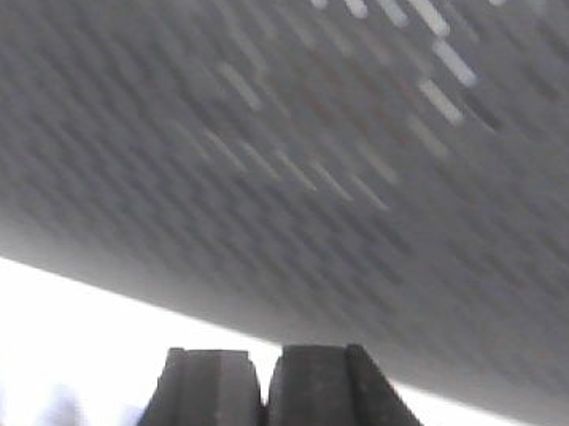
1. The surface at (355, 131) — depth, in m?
It's roughly 0.322 meters from the lens.
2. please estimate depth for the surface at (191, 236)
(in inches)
It's about 14.1 inches away.
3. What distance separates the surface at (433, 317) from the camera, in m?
Roughly 0.356 meters from the viewpoint.
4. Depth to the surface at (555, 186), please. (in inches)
I'd say 12.5 inches.
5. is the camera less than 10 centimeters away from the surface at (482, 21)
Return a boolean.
False
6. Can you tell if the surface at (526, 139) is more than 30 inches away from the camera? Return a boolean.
False
